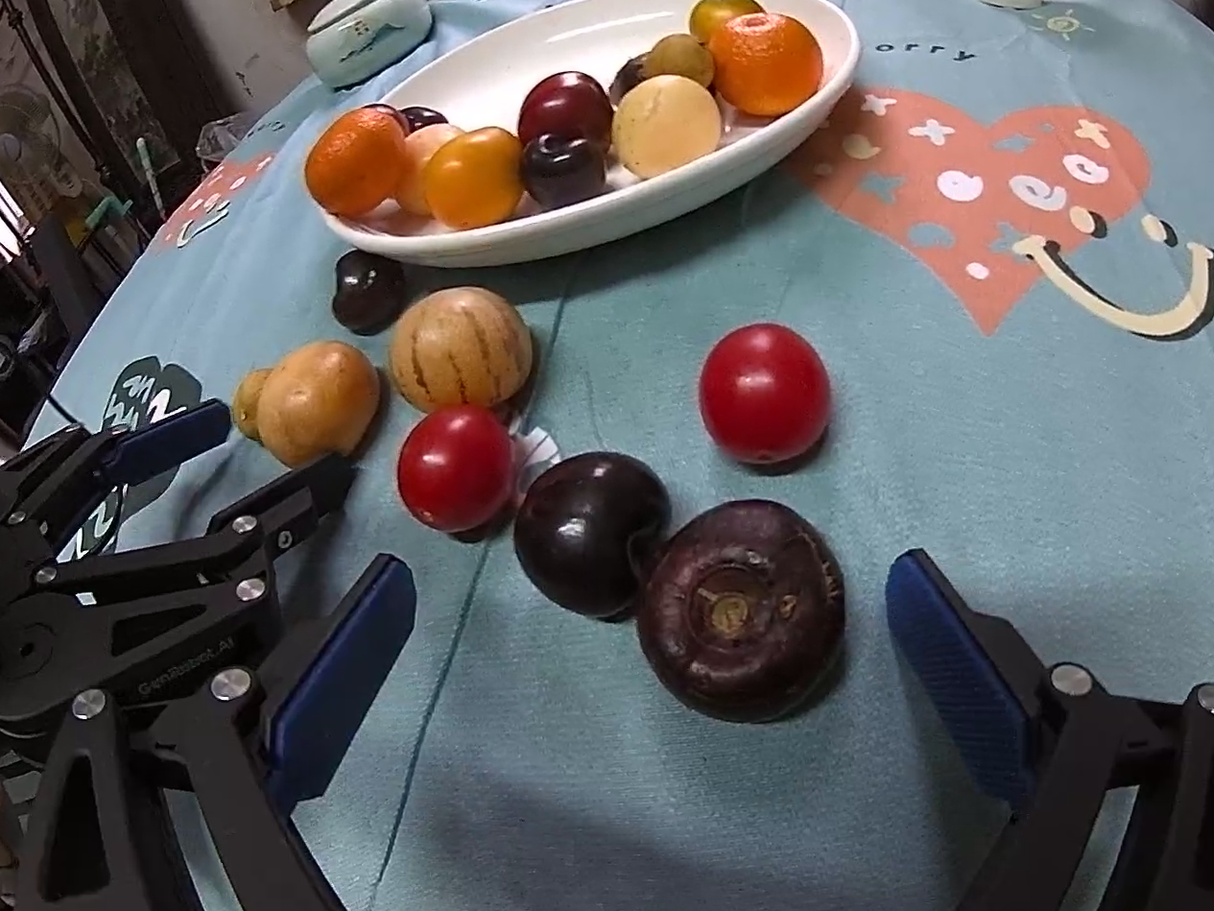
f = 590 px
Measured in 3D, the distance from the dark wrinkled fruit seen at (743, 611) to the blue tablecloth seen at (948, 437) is 67 mm.
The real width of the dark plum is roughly 28 mm.
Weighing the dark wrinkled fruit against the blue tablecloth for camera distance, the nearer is the dark wrinkled fruit.
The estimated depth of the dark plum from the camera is 115 mm.
